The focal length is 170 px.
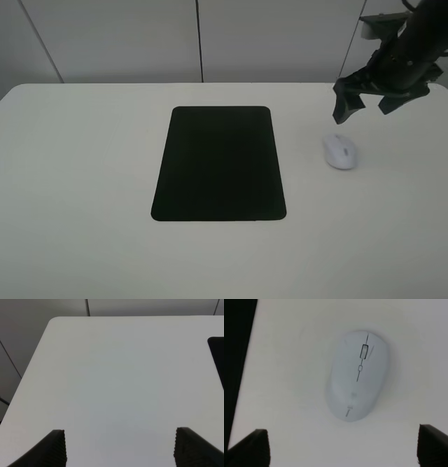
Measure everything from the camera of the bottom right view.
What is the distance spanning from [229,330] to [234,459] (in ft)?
0.70

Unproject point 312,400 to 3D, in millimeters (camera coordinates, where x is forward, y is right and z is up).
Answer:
(242, -32, -33)

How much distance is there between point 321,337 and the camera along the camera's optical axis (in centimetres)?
23.6

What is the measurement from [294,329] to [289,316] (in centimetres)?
1.8

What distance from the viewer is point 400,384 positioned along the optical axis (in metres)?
0.23

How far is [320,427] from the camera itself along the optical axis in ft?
0.78

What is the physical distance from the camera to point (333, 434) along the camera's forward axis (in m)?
0.24

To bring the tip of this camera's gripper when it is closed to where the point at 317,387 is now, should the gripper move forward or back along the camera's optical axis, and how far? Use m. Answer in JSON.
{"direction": "forward", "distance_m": 0.124}

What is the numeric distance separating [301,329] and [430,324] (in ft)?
0.55

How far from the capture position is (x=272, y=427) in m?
0.25

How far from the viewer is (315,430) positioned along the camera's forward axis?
0.786ft

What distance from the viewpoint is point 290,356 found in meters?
0.24

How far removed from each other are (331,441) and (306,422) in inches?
1.67

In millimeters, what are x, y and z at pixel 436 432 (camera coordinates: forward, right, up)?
(99, 56, -31)

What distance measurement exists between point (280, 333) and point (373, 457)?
0.21 metres

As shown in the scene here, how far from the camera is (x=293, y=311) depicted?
0.24m

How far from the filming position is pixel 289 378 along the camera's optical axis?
0.24m

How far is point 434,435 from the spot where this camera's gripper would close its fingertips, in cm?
5.3

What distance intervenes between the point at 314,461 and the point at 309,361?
0.14 meters

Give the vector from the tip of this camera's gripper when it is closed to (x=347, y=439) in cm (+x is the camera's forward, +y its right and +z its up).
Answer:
(12.2, 1.1, -4.5)

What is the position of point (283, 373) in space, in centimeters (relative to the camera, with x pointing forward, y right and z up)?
(24.2, -7.2, 0.5)

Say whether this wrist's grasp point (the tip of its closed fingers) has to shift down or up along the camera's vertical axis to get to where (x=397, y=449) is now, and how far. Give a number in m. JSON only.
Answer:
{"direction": "down", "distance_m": 0.058}
